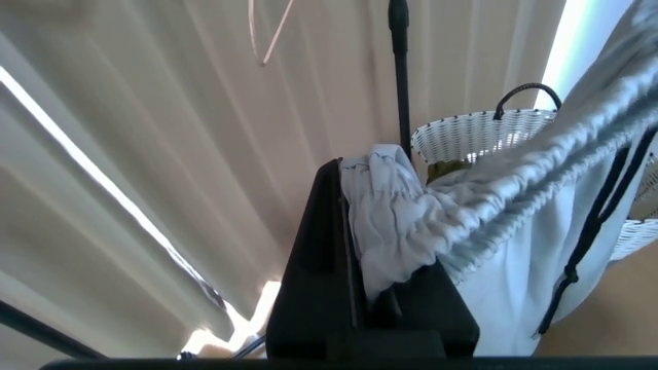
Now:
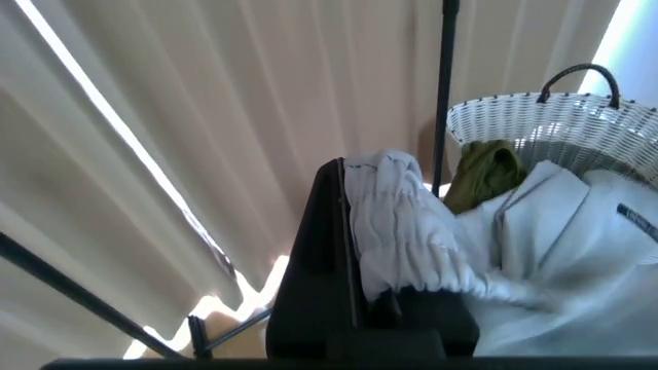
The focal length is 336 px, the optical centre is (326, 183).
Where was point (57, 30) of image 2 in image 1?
[36, 97]
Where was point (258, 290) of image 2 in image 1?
[248, 318]
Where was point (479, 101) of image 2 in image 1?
[441, 121]
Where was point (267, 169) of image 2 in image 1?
[247, 202]
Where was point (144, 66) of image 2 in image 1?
[121, 119]
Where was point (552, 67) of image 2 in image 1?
[508, 82]
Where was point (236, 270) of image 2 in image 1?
[225, 301]
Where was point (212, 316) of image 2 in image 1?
[204, 349]
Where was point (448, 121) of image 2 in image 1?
[414, 143]
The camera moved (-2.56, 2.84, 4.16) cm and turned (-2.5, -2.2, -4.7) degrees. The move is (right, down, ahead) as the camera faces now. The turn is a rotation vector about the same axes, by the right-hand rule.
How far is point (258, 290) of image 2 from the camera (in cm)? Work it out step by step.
Same point in image 1: (248, 318)
Lens distortion: small
Without the rotation = (248, 318) rotated by (2.5, 2.2, 4.7) degrees = (253, 294)
Shift in x = 253 - 258 = -5 px, too small to triangulate
Estimated depth ≈ 103.7 cm
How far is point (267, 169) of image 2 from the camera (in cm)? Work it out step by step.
Same point in image 1: (247, 202)
Lens distortion: small
Without the rotation = (247, 202) rotated by (2.5, 2.2, 4.7) degrees = (260, 181)
Shift in y = 181 - 169 = 12 px
Pixels from centre = 181 - 183 = -2 px
Depth = (focal length · move down - pixels from centre · move ahead) / shift = (336 · 2.84 - (-2) · 4.16) / 12 = (954.24 - (-8.32)) / 12 = 962.56 / 12 = 80.2 cm
